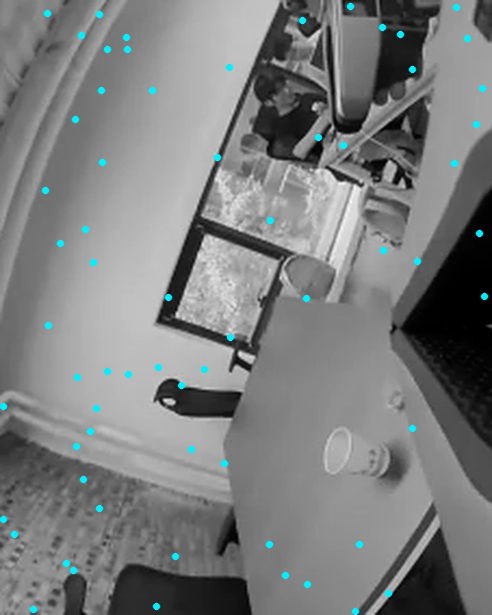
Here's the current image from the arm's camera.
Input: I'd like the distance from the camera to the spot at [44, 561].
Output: 141.6cm
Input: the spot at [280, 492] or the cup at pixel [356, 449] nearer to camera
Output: the cup at pixel [356, 449]
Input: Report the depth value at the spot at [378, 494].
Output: 48.1cm
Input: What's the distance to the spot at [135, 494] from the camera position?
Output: 243.3cm
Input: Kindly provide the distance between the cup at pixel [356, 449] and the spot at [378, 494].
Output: 9.2cm
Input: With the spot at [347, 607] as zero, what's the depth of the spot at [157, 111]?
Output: 214.7cm
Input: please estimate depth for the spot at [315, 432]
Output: 78.1cm
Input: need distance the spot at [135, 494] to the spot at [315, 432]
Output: 235.7cm
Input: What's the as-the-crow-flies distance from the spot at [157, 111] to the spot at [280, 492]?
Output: 291.6cm
